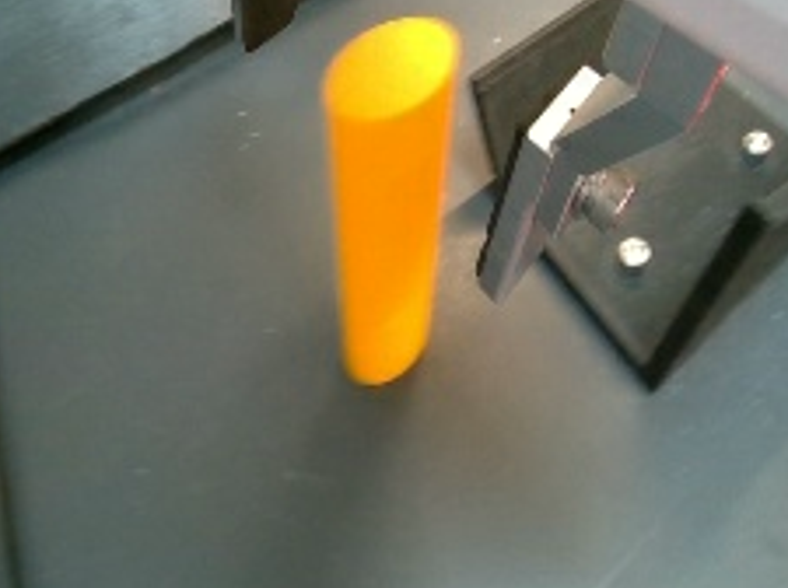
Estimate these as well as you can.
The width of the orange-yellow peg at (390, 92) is 29 mm.
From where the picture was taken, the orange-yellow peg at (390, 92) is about 126 mm away.
